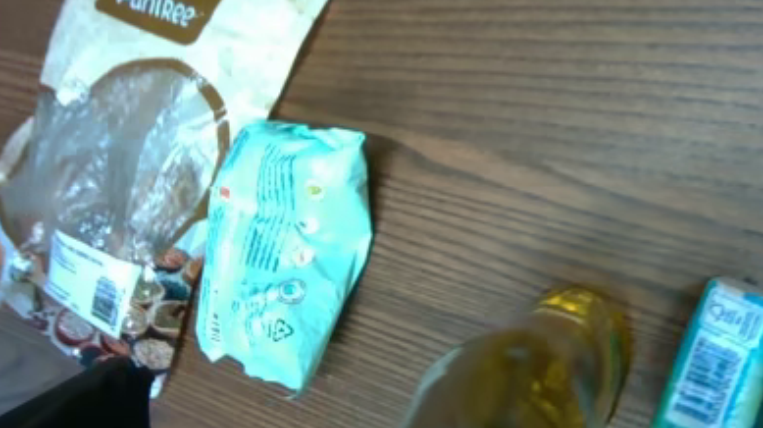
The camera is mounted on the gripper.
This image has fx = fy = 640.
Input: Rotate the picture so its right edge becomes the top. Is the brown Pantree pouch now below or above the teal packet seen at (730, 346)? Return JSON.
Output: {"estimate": "below"}
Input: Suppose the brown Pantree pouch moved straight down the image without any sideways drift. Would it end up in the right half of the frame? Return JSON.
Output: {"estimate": "no"}
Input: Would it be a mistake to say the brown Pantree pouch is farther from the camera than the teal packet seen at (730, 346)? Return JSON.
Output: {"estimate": "no"}
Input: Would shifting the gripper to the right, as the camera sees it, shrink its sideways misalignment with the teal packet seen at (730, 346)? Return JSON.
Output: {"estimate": "yes"}
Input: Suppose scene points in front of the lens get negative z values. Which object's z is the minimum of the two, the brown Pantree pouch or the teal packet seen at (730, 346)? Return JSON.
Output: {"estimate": "the brown Pantree pouch"}
